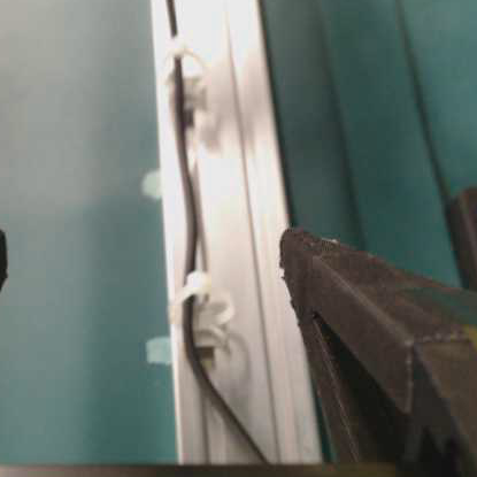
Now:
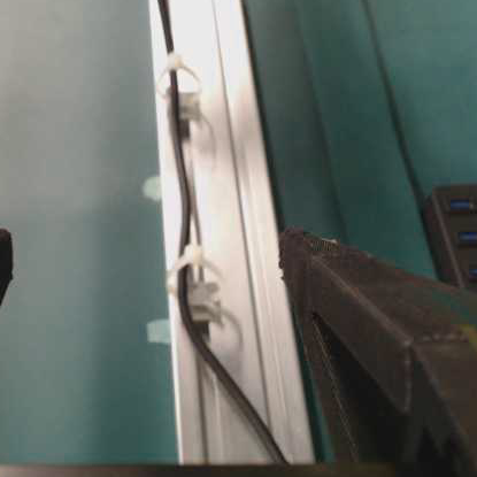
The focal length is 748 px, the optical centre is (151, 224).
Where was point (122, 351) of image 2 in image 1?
[119, 372]
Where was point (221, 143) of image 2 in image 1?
[229, 133]
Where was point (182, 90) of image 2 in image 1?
[187, 75]
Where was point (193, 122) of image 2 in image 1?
[199, 110]
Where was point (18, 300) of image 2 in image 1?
[6, 314]
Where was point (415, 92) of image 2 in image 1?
[442, 74]
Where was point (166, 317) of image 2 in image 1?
[166, 335]
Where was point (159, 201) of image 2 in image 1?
[159, 199]
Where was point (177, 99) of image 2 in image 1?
[181, 87]
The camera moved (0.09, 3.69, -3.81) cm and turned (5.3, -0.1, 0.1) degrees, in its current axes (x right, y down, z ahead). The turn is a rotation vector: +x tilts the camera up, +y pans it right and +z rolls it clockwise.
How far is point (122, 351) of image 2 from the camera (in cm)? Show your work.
Match in image 1: (119, 372)
Lens distortion: small
Corrected for the turn = (119, 372) rotated by (-5.3, 0.1, -0.1) degrees = (120, 445)
Parallax in y = 445 - 351 = 94 px
Pixels from centre = 445 - 224 = 221 px
Depth = (focal length * move down - pixels from centre * move ahead) / parallax = (748 * 3.69 - 221 * (-3.81)) / 94 = (2760.12 - (-842.01)) / 94 = 3602.13 / 94 = 38.3 cm
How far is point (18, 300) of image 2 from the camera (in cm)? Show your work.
Match in image 1: (6, 314)
Lens distortion: small
Corrected for the turn = (6, 314) rotated by (-5.3, 0.1, -0.1) degrees = (5, 385)
Parallax in y = 385 - 300 = 85 px
Pixels from centre = 385 - 224 = 161 px
Depth = (focal length * move down - pixels from centre * move ahead) / parallax = (748 * 3.69 - 161 * (-3.81)) / 85 = (2760.12 - (-613.41)) / 85 = 3373.53 / 85 = 39.7 cm
